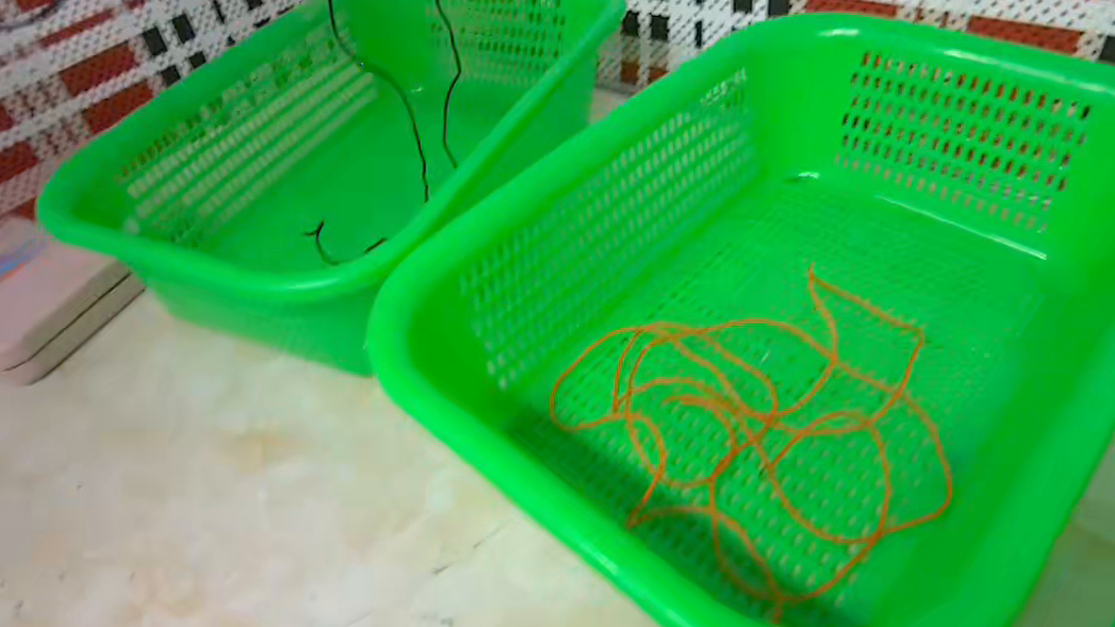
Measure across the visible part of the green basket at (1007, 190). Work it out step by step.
Actual size ≈ 26.7 cm
Edges: (541, 161), (1098, 456)
Apparent size = √((1098 - 541)² + (456 - 161)²) = 630 px
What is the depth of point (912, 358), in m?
0.380
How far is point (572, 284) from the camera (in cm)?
40.3
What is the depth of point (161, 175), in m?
0.486
